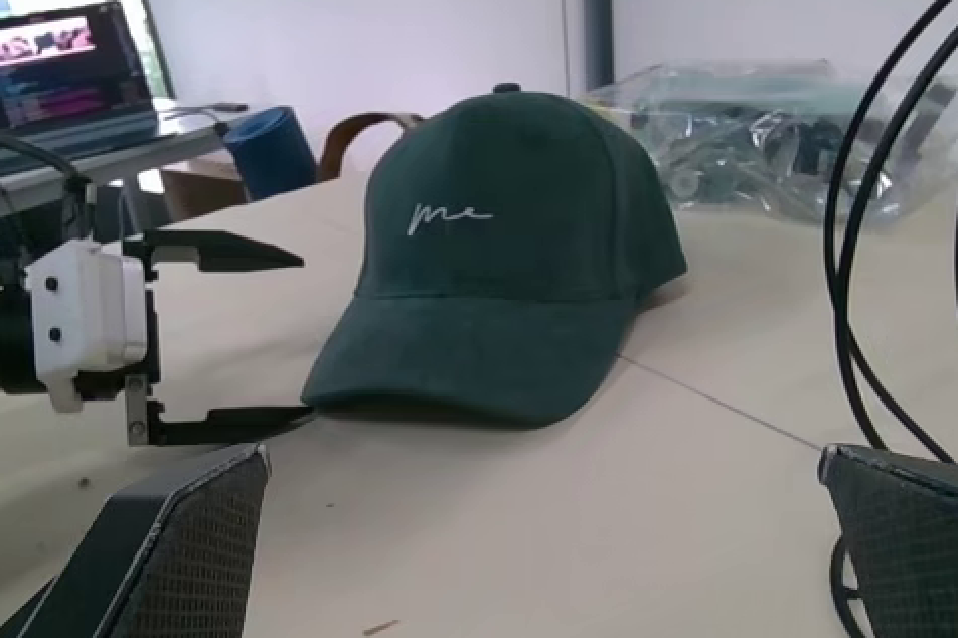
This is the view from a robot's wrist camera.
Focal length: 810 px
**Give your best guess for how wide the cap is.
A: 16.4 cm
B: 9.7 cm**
A: 16.4 cm

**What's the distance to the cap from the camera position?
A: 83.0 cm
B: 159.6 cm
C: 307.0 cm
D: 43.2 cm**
D: 43.2 cm

